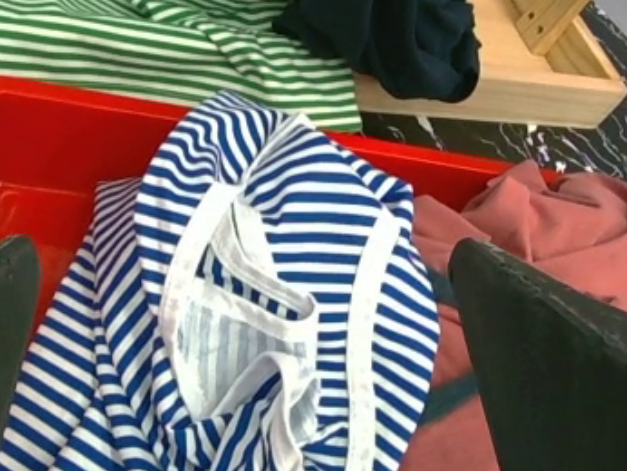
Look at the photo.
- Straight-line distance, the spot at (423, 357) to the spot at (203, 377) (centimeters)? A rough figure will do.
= 10
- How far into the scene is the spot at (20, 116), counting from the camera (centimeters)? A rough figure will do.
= 37
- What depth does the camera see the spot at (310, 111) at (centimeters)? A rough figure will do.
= 50
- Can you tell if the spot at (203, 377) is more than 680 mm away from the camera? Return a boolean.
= False
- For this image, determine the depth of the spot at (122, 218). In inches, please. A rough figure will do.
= 14
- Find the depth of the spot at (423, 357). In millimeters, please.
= 350
